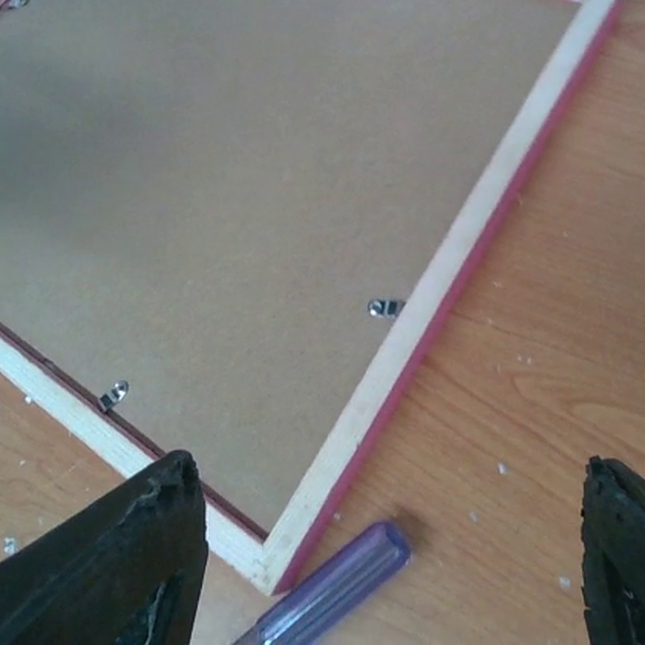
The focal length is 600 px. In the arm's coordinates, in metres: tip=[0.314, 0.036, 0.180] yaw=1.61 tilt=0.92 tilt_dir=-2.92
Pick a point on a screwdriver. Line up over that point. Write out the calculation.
Screwdriver: pixel (331, 592)
Spot straight below the gripper: (496, 514)
Error right in the image ≈ -0.065 m
Error up in the image ≈ -0.028 m
Image right, in the arm's axes = (cos(yaw), sin(yaw)) = (cos(1.61), sin(1.61)) = (-0.039, 0.999)
Image up, in the arm's axes = (-sin(yaw), cos(yaw)) = (-0.999, -0.039)
Move = error right × image right + error up × image up = -0.065 × (-0.039, 0.999) + (-0.028) × (-0.999, -0.039) = (0.031, -0.064) m
Goal = tip + move = (0.314, 0.036) + (0.031, -0.064) = (0.345, -0.028) m
Length of the move = √(0.031² + (-0.064)²) = 0.071 m
Lined up to begin with (within 0.02 m)? 0.071 ≥ 0.02, so no
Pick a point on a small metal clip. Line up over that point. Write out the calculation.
Small metal clip: pixel (120, 391)
Spot straight below the gripper: (496, 514)
Error right in the image ≈ -0.188 m
Error up in the image ≈ 0.061 m
Image right, in the arm's axes = (cos(yaw), sin(yaw)) = (cos(1.61), sin(1.61)) = (-0.039, 0.999)
Image up, in the arm's axes = (-sin(yaw), cos(yaw)) = (-0.999, -0.039)
Move = error right × image right + error up × image up = -0.188 × (-0.039, 0.999) + 0.061 × (-0.999, -0.039) = (-0.054, -0.190) m
Goal = tip + move = (0.314, 0.036) + (-0.054, -0.190) = (0.260, -0.154) m
Length of the move = √((-0.054)² + (-0.190)²) = 0.198 m
Lined up to begin with (within 0.02 m)? 0.198 ≥ 0.02, so no
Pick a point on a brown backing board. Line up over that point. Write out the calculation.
Brown backing board: pixel (222, 140)
Spot straight below the gripper: (496, 514)
Error right in the image ≈ -0.140 m
Error up in the image ≈ 0.205 m
Image right, in the arm's axes = (cos(yaw), sin(yaw)) = (cos(1.61), sin(1.61)) = (-0.039, 0.999)
Image up, in the arm's axes = (-sin(yaw), cos(yaw)) = (-0.999, -0.039)
Move = error right × image right + error up × image up = -0.140 × (-0.039, 0.999) + 0.205 × (-0.999, -0.039) = (-0.199, -0.148) m
Goal = tip + move = (0.314, 0.036) + (-0.199, -0.148) = (0.115, -0.112) m
Length of the move = √((-0.199)² + (-0.148)²) = 0.248 m
Lined up to begin with (within 0.02 m)? 0.248 ≥ 0.02, so no
